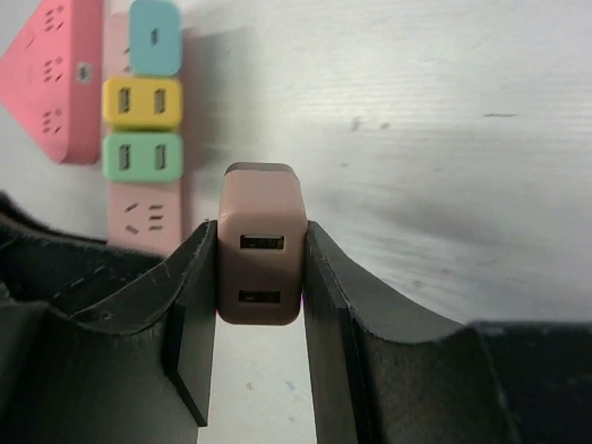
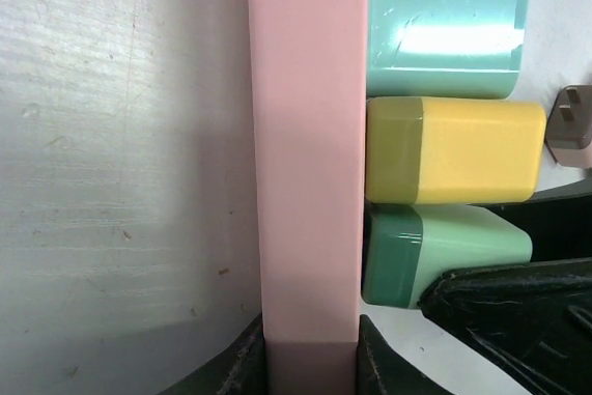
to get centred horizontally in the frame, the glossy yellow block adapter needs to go left.
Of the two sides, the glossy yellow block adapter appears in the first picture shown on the left.
